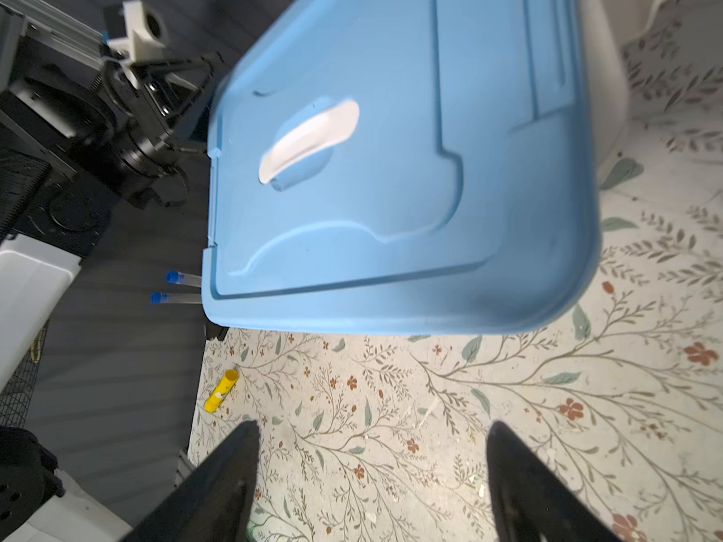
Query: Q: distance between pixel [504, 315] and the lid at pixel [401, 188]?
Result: 7.4cm.
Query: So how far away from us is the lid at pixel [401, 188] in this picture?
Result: 15.0cm.
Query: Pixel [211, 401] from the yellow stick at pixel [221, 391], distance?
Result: 3.8cm.
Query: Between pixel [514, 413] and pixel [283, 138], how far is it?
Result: 29.2cm.
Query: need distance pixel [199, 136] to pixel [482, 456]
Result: 41.7cm.
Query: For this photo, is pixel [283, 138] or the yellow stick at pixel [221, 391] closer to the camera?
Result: Pixel [283, 138].
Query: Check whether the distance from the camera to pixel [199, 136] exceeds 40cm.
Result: No.
